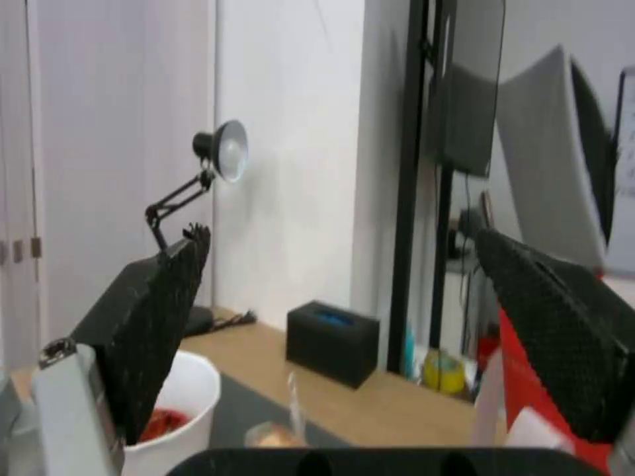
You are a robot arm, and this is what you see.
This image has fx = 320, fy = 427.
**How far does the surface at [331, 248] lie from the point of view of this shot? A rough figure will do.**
About 88 centimeters

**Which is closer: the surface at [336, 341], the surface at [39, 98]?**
The surface at [336, 341]

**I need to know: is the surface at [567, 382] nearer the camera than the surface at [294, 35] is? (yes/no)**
Yes

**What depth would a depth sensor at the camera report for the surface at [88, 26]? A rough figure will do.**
About 109 centimeters

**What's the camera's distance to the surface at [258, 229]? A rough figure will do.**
About 101 centimeters

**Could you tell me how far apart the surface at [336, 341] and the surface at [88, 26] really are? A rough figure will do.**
About 115 centimeters

